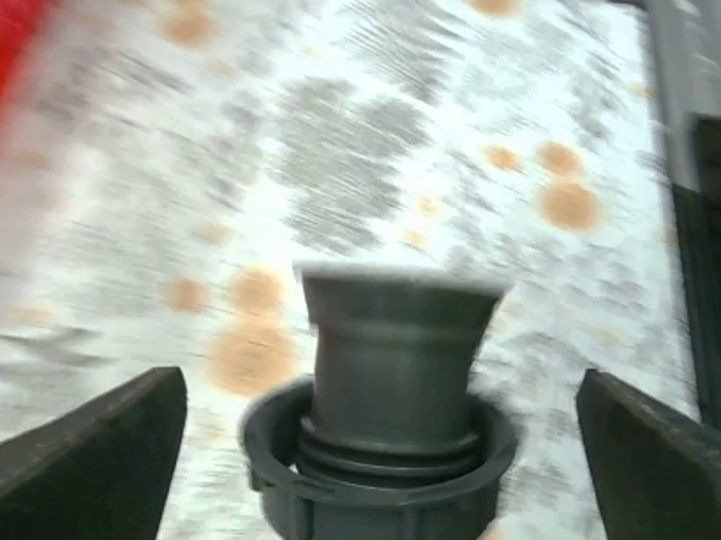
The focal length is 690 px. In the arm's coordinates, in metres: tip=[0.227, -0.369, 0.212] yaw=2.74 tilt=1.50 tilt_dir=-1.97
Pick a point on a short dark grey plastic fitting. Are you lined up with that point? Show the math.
Short dark grey plastic fitting: at (402, 336)
Where the gripper would land, going straight down: (378, 408)
Offset right in the picture ~ 0.004 m
Offset up in the picture ~ 0.013 m
Picture right, in the arm's axes = (cos(yaw), sin(yaw)) = (cos(2.74), sin(2.74)) = (-0.920, 0.391)
Picture up, in the arm's axes = (-sin(yaw), cos(yaw)) = (-0.391, -0.920)
Move = offset right * picture right + offset up * picture up = 0.004 * (-0.920, 0.391) + 0.013 * (-0.391, -0.920) = (-0.009, -0.010) m
New position = tip + move = (0.227, -0.369) + (-0.009, -0.010) = (0.218, -0.379) m
Length of the move = sqrt((-0.009)**2 + (-0.010)**2) = 0.013 m
Lined up (within 0.02 m)? 0.013 < 0.02, so yes
